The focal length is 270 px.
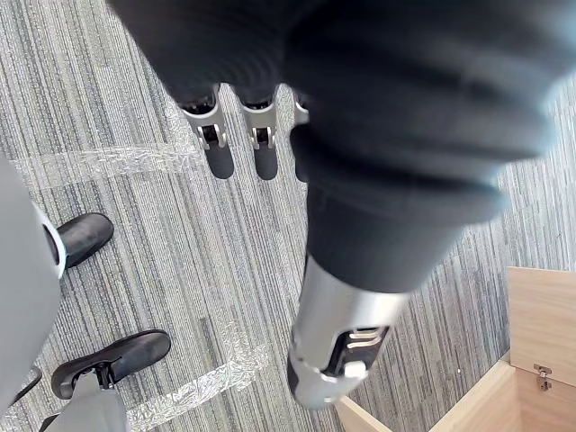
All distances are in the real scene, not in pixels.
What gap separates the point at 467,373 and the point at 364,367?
4.708ft

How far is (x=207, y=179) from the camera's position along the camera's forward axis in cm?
62.0

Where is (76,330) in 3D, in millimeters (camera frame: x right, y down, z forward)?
(-400, 196, 500)

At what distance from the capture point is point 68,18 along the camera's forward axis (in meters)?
0.505

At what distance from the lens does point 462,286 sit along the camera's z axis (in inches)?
45.83

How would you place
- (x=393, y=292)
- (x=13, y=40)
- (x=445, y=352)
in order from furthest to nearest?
1. (x=445, y=352)
2. (x=13, y=40)
3. (x=393, y=292)

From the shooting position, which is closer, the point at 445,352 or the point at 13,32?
the point at 13,32

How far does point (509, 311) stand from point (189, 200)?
136.4cm

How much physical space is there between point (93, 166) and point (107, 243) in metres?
0.148

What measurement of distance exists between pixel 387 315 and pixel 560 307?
1.398m

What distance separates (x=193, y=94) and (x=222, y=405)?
0.713 meters

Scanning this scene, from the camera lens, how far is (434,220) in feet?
0.175

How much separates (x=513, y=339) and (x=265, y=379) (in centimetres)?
113.4

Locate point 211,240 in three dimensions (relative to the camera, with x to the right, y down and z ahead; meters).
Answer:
(-0.190, 0.039, 0.621)

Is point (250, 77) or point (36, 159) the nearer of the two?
point (250, 77)

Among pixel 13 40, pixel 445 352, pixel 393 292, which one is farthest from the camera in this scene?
pixel 445 352

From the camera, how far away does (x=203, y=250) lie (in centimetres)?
61.3

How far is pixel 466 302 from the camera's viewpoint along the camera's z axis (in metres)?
1.180

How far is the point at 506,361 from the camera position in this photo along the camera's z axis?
3.989 ft

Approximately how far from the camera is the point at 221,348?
24.66 inches

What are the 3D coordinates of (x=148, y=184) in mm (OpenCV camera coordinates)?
(-302, -81, 564)

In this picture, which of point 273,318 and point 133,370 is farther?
point 273,318

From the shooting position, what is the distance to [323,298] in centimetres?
6.7
